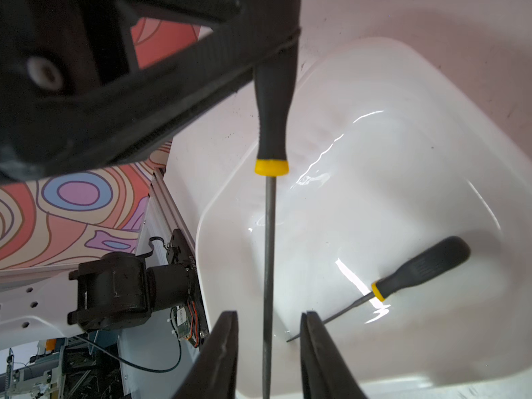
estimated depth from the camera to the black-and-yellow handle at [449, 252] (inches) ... 5.2
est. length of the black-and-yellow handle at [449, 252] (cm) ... 6.6
